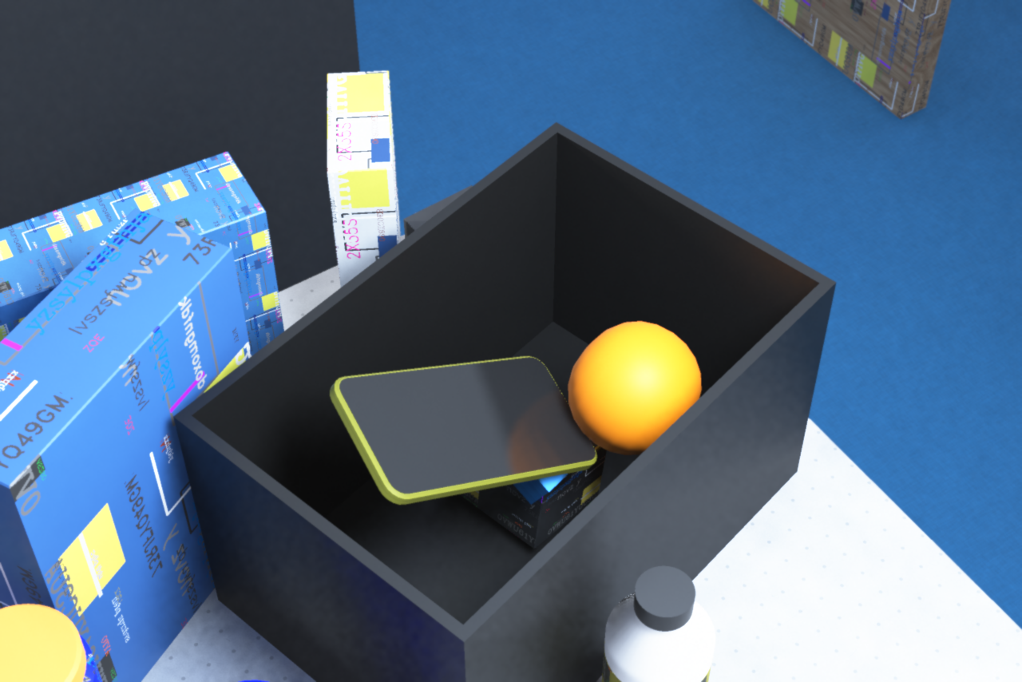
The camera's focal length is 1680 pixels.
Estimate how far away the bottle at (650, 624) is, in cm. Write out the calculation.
Real size ~ 5.3 cm
Edges: (607, 624), (711, 624)
Size in the image = 711 - 607 = 104 px
Depth = focal length * real size / size in the image = 1680 * 5.3 / 104 = 85.6 cm
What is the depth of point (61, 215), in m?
0.95
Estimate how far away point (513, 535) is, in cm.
100.4
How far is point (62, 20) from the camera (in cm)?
129.2
